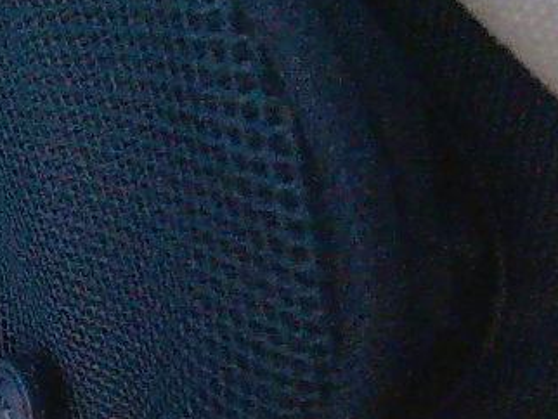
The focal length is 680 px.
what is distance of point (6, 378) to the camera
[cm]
9.8
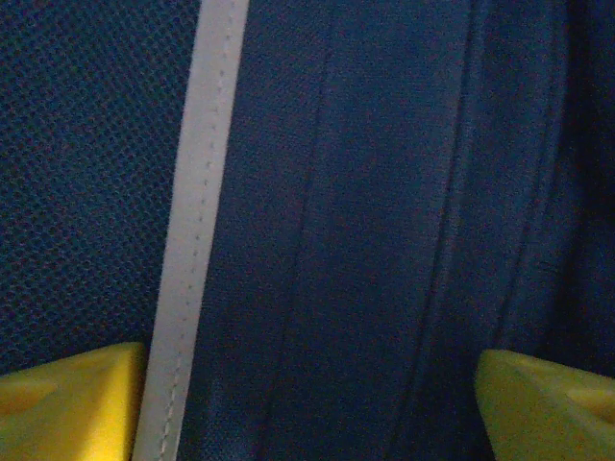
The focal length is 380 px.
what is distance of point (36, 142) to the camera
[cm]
8.4
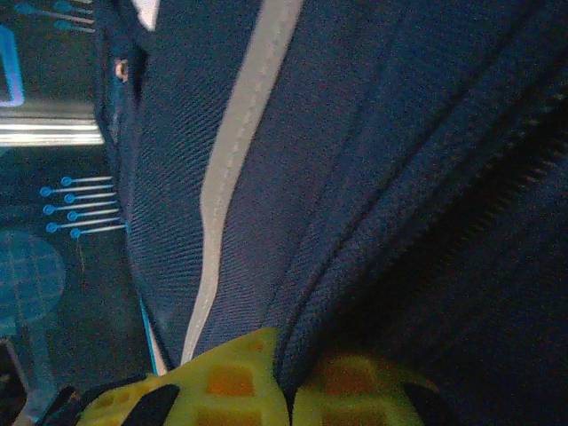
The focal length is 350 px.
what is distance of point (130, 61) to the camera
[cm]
20.5
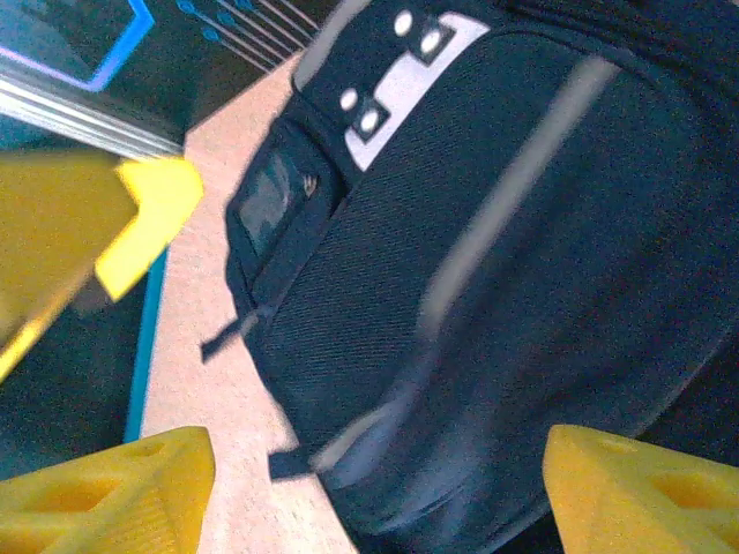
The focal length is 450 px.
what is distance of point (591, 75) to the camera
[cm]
18.9
